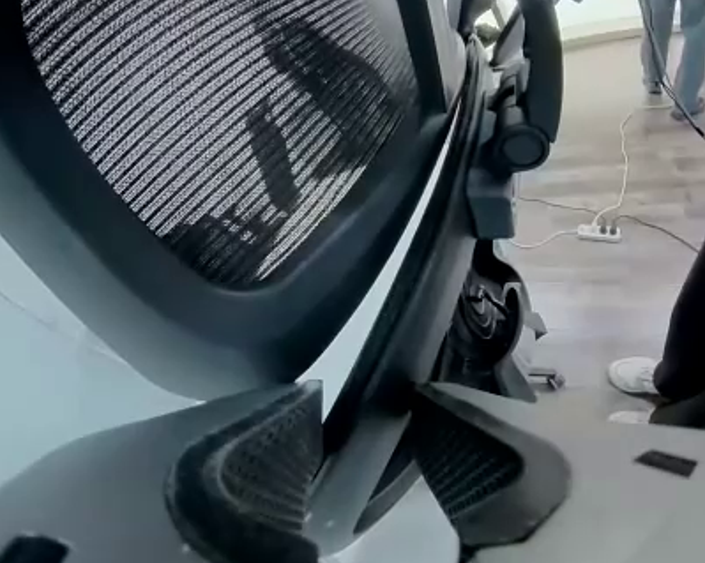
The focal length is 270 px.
the spot at pixel 534,269 depth: 94.8 cm.
the spot at pixel 587,108 rearward offset from the spot at pixel 596,352: 36.8 cm.
the spot at pixel 476,193 to the spot at pixel 490,420 depth separation: 5.3 cm.
the spot at pixel 543,311 depth value: 85.7 cm.
the spot at pixel 476,193 ↔ the spot at pixel 596,352 distance: 97.0 cm.
measured distance the spot at pixel 587,108 to the spot at pixel 543,311: 133.4 cm.
depth of the spot at pixel 543,315: 85.1 cm.
